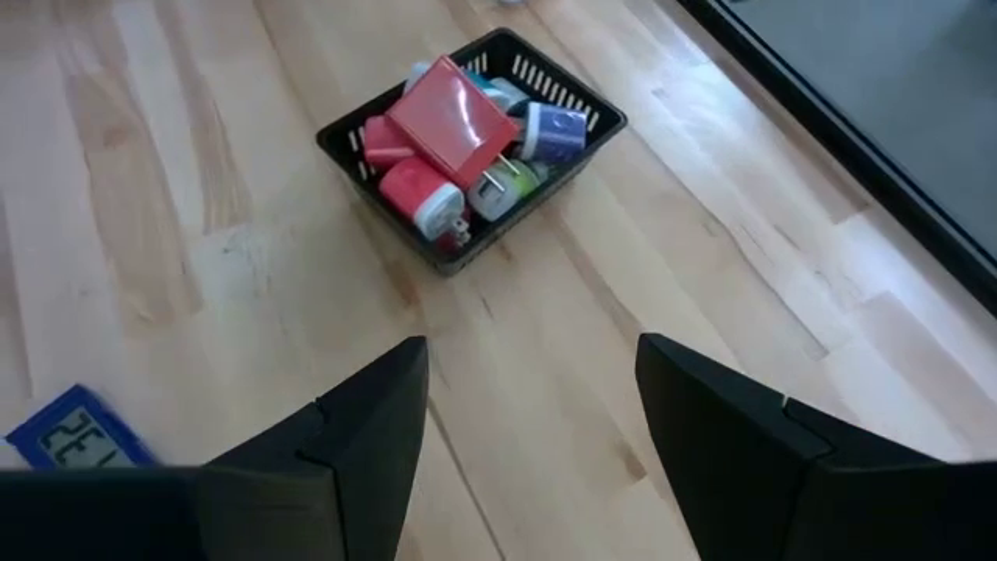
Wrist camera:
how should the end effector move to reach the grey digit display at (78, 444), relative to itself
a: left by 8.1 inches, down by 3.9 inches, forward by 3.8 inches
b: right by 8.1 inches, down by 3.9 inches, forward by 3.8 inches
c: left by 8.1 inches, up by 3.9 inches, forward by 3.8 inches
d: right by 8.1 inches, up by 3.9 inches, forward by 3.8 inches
a: left by 8.1 inches, down by 3.9 inches, forward by 3.8 inches
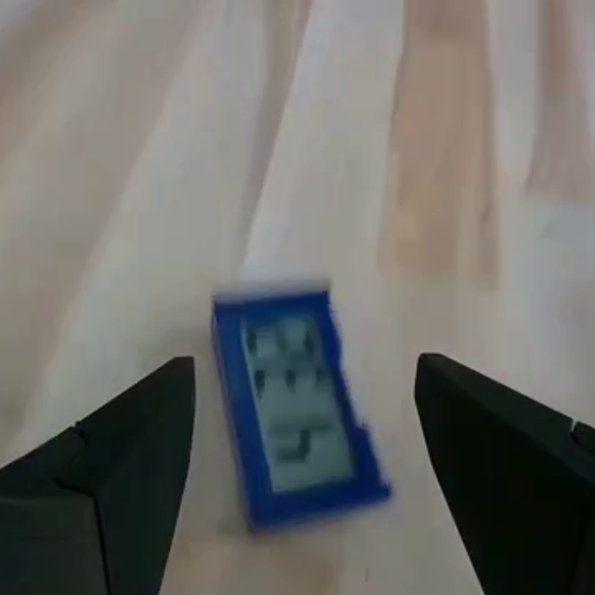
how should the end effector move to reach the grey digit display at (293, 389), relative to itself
left by 0.1 inches, down by 0.7 inches, forward by 1.3 inches
